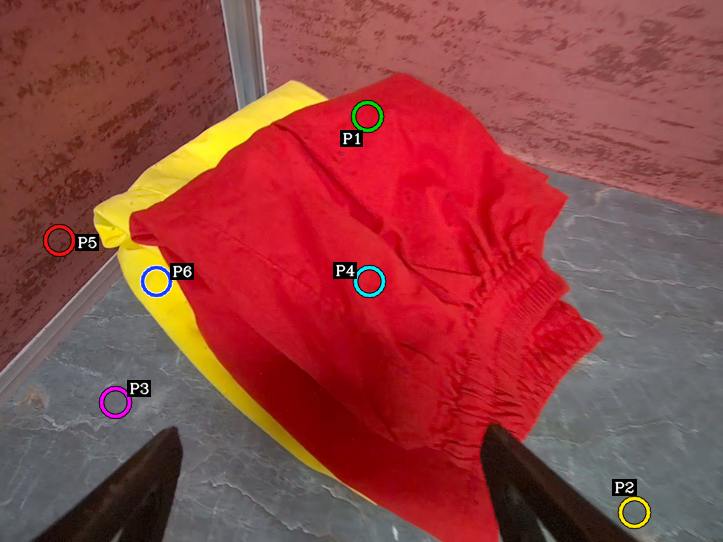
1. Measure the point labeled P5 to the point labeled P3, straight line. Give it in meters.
0.158 m
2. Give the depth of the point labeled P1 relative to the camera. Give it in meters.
0.257 m
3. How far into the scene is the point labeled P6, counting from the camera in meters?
0.200 m
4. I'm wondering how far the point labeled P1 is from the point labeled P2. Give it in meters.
0.307 m
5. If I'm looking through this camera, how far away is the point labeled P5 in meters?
0.240 m
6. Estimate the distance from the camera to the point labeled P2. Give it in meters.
0.203 m
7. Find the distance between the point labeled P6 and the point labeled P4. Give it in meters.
0.151 m
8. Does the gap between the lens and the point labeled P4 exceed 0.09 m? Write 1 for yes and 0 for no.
1
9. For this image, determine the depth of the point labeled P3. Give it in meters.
0.184 m
